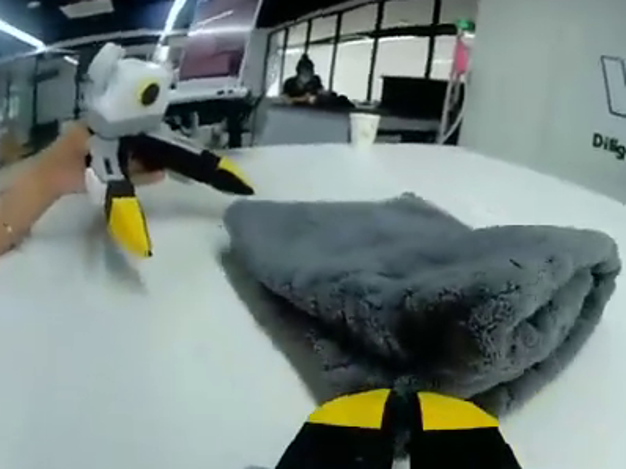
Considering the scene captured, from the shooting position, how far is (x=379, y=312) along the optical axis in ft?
0.441

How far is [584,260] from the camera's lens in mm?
128

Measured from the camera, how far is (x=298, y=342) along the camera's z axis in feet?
0.598

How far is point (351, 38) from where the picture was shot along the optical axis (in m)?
4.472

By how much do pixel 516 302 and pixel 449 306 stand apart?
0.026 meters

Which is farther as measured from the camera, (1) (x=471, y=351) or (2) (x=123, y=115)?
(2) (x=123, y=115)

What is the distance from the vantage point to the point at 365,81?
4.409 meters

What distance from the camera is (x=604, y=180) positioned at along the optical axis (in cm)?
169.8

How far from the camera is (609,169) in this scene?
5.421ft

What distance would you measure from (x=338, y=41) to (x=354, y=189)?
5229mm

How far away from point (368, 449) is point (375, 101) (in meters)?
4.299

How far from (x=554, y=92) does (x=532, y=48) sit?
1.344 feet

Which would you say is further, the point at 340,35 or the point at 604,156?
the point at 340,35

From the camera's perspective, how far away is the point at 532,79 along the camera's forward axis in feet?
6.432

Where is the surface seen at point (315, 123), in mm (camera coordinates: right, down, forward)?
(-6, -836, 2438)

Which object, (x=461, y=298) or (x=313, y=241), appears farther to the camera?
(x=313, y=241)

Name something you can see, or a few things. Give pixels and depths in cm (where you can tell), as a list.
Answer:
- paper cup (367,128): 77.6 cm
- towel (420,280)

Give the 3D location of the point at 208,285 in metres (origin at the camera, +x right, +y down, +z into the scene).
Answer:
(-0.077, 0.036, 0.232)
